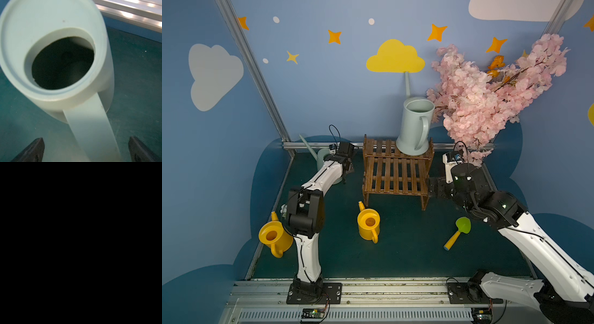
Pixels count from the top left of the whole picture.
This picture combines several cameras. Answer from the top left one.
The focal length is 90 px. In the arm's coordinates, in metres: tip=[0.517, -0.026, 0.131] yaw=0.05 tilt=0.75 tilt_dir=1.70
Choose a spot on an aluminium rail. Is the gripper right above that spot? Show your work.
Aluminium rail: at (157, 17)
Where the gripper would land: (90, 122)
Gap right in the image ~ 0.133 m
Gap up in the image ~ 0.184 m
Image right, in the arm's axes = (cos(yaw), sin(yaw)) = (cos(0.05), sin(0.05)) = (0.999, 0.050)
Image up, in the arm's axes = (-sin(yaw), cos(yaw)) = (-0.050, 0.999)
Move = gap right * image right + gap up * image up = 0.133 * (0.999, 0.050) + 0.184 * (-0.050, 0.999) = (0.124, 0.190) m
New position = tip + move = (0.517, -0.026) + (0.124, 0.190) = (0.641, 0.164) m
Distance to move = sqrt(0.124**2 + 0.190**2) = 0.227 m
Lined up (within 0.02 m)? 0.227 >= 0.02, so no
